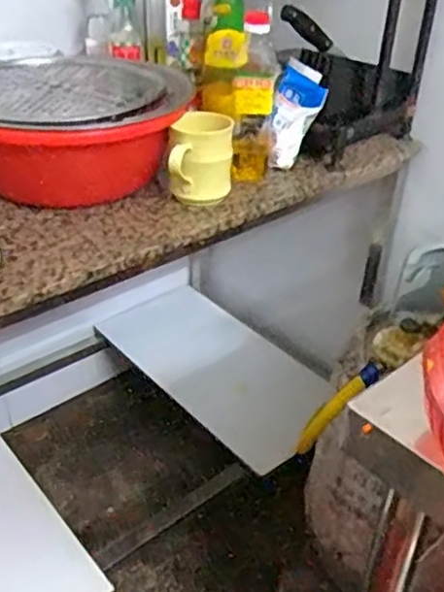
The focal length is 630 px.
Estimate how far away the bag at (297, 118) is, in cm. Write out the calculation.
Edge pixels: (317, 71), (269, 166)
Actual size: about 15.6 cm
Apparent size = sqrt((317 - 269)^2 + (166 - 71)^2) = 106 px
Distance = focal length * actual size / apparent size = 630 * 15.6 / 106 = 92.7 cm
